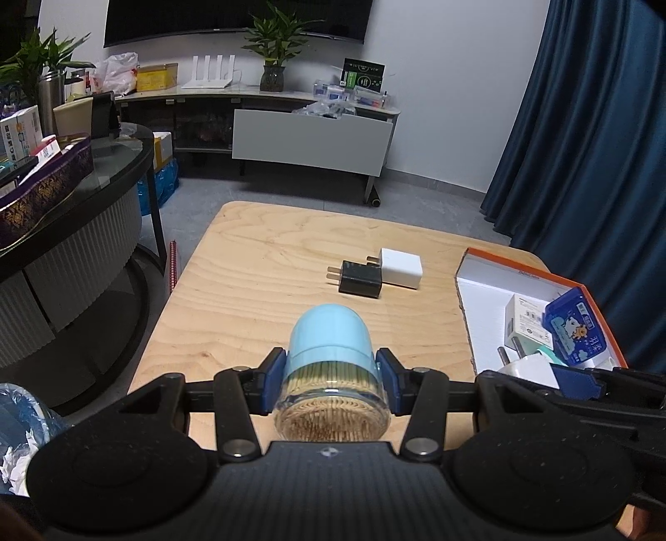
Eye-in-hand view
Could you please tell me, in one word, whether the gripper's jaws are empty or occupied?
Occupied
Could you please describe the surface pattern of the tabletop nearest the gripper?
Light wood grain
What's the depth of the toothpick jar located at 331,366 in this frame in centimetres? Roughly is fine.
12
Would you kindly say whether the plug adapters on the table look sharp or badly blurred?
Fairly sharp
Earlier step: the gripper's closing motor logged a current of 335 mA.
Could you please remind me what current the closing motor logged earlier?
335 mA
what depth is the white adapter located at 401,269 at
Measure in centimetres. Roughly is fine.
34
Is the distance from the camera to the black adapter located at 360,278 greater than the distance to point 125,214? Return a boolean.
false
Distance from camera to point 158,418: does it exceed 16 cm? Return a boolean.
false
